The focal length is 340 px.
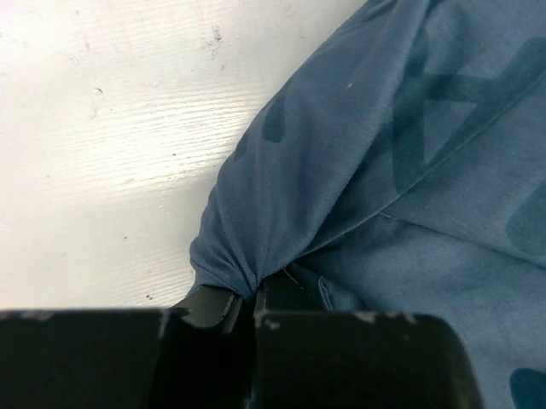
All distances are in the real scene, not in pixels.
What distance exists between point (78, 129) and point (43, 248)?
91 mm

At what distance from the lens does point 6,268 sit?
242 millimetres

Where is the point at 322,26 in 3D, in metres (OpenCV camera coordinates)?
(0.037, -0.138, 0.257)

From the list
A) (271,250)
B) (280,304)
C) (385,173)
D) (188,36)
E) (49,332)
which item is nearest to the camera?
(49,332)

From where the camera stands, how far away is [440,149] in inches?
7.10

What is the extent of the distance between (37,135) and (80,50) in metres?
0.066

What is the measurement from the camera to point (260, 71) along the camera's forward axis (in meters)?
0.253

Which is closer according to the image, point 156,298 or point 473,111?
point 473,111

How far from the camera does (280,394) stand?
0.029 metres

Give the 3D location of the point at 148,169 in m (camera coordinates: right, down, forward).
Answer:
(-0.094, -0.027, 0.250)

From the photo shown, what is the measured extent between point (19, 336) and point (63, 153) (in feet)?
0.807

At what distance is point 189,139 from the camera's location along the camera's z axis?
0.829 ft

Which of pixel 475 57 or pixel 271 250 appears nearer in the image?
pixel 271 250

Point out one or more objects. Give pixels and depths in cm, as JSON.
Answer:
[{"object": "pillowcase", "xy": [247, 273], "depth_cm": 10.0}]

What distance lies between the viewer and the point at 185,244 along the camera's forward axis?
0.263 m

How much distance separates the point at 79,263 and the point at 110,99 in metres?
0.124

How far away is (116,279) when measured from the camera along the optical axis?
257 mm

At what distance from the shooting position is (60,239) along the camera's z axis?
0.805 ft
